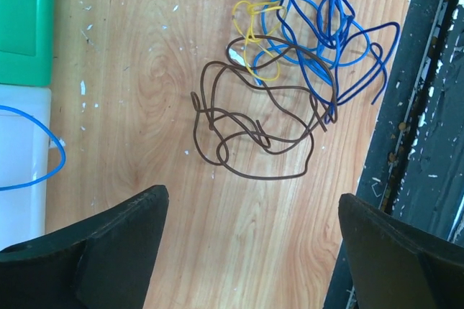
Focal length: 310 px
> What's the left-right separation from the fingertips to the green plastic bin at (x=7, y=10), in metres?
Left by 0.119m.
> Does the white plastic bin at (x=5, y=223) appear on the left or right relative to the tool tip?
Left.
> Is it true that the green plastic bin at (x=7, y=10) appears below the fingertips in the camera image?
No.
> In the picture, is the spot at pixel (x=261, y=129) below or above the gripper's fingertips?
Above.
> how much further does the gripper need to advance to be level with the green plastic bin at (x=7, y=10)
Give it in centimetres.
Approx. 6.5cm.
